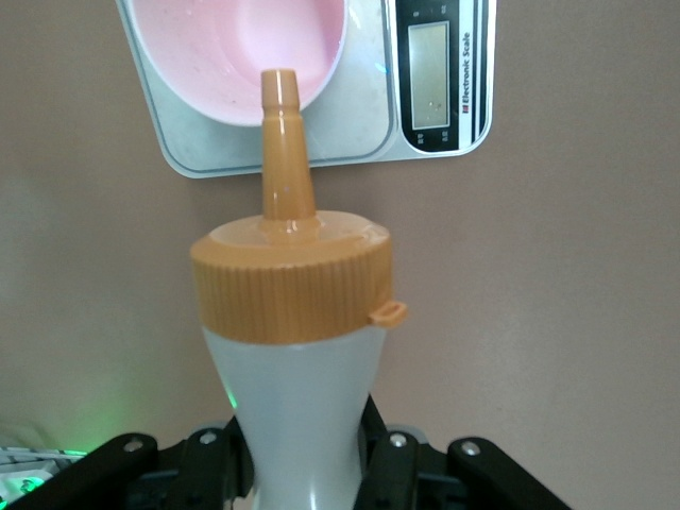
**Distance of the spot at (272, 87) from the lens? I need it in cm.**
About 15 cm

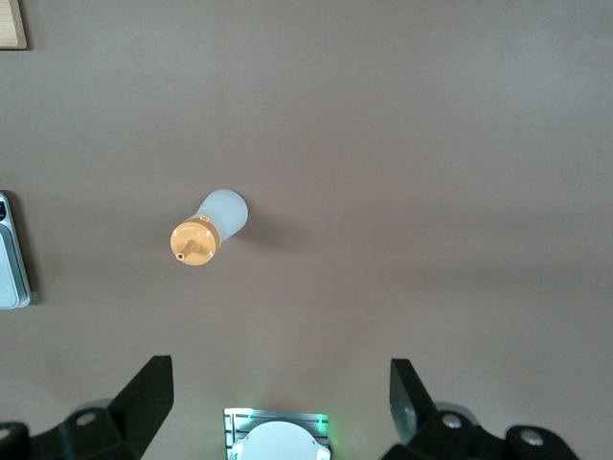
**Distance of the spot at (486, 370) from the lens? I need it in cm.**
About 63 cm

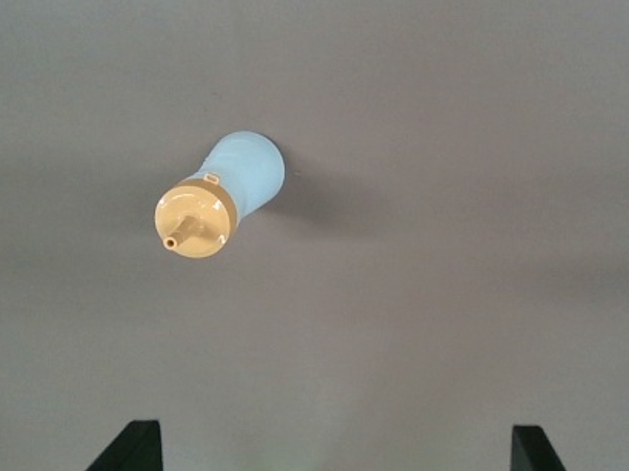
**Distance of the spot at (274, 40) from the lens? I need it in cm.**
About 52 cm

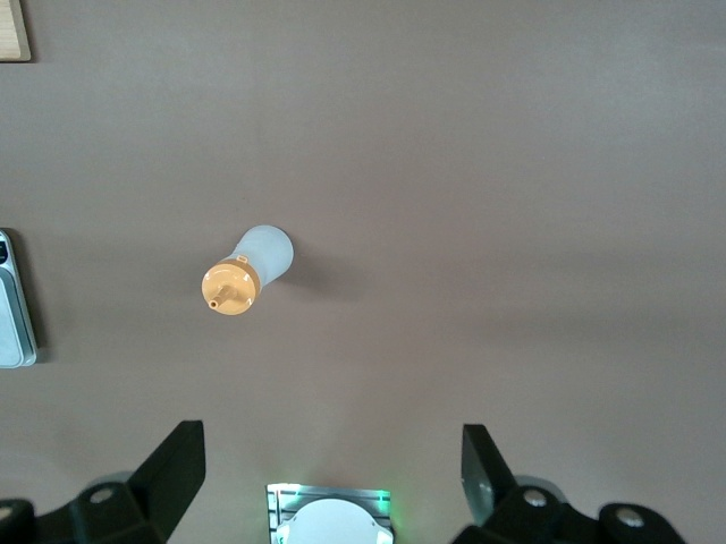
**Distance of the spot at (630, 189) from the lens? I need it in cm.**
About 53 cm

